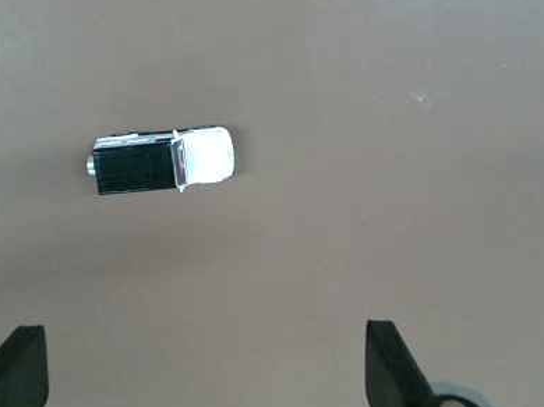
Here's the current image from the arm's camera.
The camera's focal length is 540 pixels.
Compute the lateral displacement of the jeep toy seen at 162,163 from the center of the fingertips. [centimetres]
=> 6.2 to the left
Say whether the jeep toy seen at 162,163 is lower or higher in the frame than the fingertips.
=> higher
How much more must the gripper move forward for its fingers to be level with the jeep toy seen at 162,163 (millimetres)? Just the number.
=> 319
